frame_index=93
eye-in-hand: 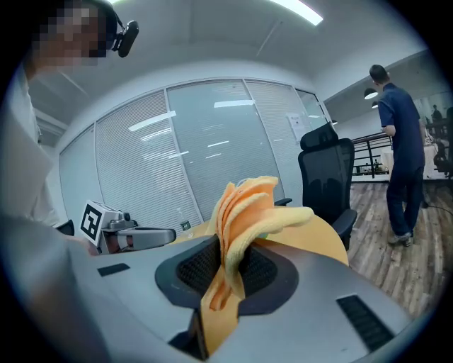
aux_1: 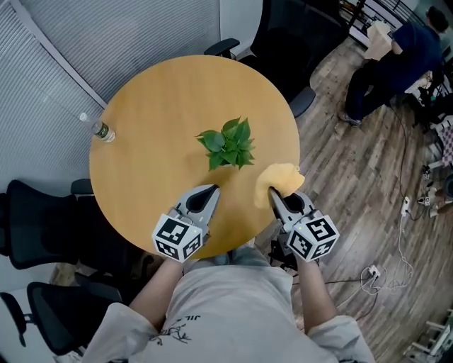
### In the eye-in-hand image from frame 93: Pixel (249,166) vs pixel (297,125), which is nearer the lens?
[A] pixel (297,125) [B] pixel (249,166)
B

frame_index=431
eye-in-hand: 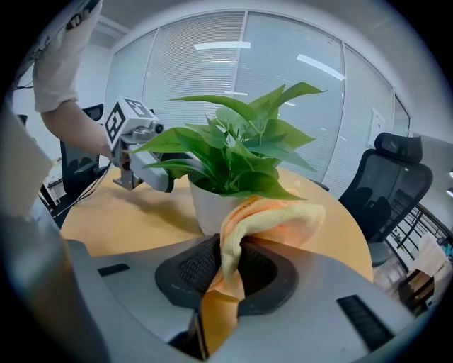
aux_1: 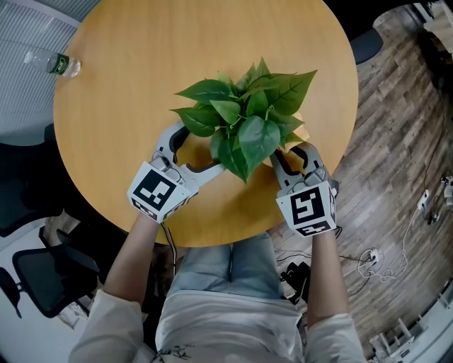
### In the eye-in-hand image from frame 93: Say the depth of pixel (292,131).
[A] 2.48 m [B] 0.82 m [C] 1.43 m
C

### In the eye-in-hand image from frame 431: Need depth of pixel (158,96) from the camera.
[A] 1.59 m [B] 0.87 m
B

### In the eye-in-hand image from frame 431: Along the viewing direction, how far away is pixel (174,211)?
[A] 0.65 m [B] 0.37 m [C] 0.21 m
C

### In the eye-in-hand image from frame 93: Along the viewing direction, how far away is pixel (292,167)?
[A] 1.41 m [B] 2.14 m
A

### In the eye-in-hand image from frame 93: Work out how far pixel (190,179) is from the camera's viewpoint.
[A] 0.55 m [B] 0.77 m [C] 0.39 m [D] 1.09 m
D

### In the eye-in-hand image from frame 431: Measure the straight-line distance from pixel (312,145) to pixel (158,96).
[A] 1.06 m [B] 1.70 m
B

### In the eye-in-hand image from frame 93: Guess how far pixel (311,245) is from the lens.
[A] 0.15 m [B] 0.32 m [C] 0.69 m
B

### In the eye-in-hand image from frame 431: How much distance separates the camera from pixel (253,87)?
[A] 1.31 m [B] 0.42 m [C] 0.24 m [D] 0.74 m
D

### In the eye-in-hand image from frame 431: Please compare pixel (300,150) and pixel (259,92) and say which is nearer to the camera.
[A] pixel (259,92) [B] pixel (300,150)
A

